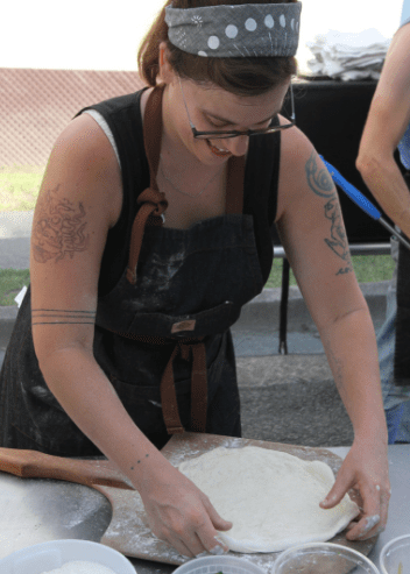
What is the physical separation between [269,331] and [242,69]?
4.07m

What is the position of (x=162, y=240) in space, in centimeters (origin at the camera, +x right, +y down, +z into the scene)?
(-9, -10, 142)

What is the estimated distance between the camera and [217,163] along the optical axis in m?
1.34

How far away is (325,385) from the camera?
4122 millimetres

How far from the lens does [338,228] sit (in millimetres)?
1533

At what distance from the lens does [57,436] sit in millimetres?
1609

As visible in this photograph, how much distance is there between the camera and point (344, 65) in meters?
3.85

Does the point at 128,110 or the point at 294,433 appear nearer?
the point at 128,110

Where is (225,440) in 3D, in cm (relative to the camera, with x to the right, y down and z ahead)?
(5, 36, 151)

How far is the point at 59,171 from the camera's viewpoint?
4.20ft

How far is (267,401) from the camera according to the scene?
3957 mm

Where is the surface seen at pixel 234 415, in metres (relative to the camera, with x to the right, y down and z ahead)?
(0.08, 0.36, 1.80)

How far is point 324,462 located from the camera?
1436 mm

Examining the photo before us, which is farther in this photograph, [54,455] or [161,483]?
[54,455]

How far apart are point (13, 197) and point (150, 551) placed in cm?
754

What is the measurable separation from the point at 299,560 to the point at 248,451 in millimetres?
475

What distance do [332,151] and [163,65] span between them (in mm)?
2869

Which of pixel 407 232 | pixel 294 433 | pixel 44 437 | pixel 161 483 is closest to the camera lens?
pixel 161 483

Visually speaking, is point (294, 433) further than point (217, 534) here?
Yes

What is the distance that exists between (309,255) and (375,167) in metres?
1.03

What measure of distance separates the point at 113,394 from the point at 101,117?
564 millimetres

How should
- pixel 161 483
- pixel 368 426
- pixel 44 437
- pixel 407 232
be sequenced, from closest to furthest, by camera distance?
pixel 161 483
pixel 368 426
pixel 44 437
pixel 407 232

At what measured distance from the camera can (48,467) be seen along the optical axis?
1.37 meters
